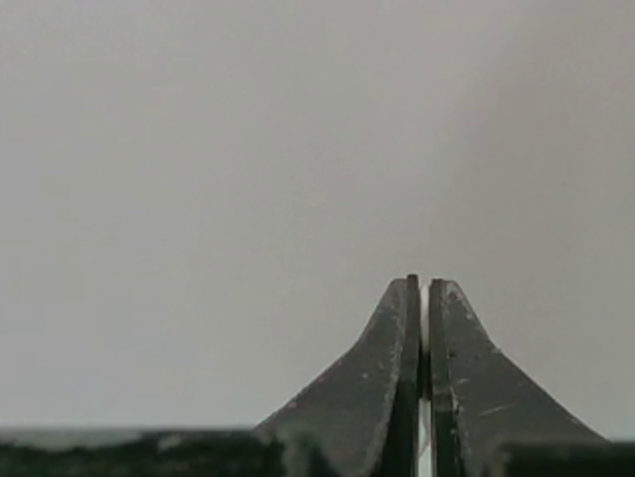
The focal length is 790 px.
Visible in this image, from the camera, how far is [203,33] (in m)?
0.47

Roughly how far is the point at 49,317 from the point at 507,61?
17.88 inches

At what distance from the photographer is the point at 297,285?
23.27 inches

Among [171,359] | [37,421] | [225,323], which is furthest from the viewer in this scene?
[37,421]

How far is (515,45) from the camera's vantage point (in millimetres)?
417

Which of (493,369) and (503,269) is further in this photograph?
(503,269)

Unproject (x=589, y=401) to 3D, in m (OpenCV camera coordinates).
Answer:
(0.213, 0.129, 0.601)

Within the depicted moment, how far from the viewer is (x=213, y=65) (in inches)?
18.83

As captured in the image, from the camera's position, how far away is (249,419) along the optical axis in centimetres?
72.7

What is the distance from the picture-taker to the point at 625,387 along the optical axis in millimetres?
580

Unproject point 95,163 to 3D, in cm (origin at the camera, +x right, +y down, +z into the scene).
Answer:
(-15.2, -5.3, 55.8)

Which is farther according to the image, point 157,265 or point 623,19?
point 157,265

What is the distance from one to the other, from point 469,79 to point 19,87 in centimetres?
29.1

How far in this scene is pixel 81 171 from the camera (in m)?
0.57

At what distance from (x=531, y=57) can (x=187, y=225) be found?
277 millimetres

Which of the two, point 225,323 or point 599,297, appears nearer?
point 599,297

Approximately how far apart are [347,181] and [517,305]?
0.15 m

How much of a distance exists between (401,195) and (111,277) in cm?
25.6

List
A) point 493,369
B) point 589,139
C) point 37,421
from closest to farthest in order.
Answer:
1. point 493,369
2. point 589,139
3. point 37,421

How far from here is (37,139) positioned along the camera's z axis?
55.6cm

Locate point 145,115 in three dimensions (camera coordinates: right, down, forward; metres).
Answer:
(-0.110, -0.081, 0.517)

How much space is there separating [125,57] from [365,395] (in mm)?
439

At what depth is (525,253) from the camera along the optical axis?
51.5 cm
